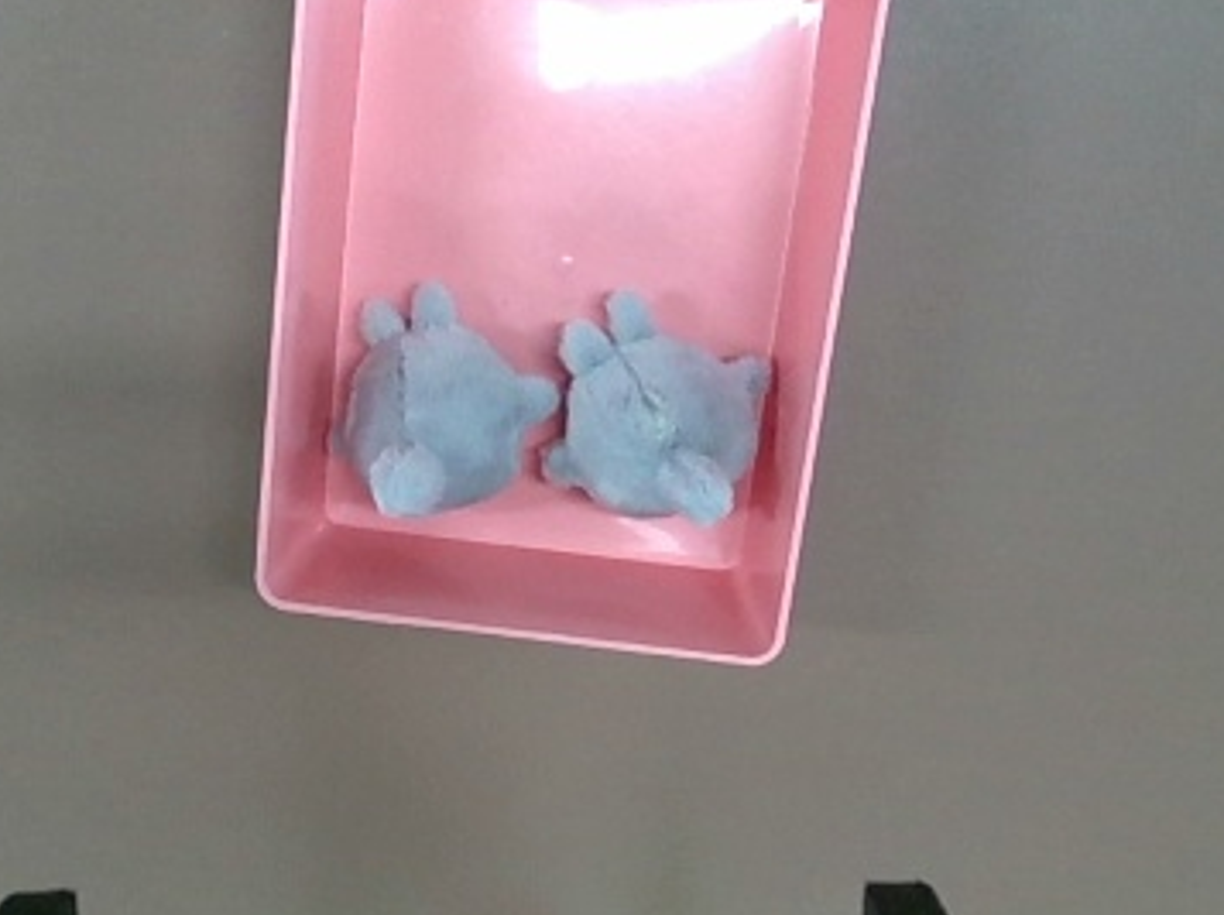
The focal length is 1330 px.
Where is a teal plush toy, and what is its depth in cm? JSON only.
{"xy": [663, 412], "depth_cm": 62.6}
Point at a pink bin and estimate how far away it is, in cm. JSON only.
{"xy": [570, 97], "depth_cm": 64.5}
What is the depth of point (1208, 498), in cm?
67.9
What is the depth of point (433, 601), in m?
0.628
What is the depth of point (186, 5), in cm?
64.0
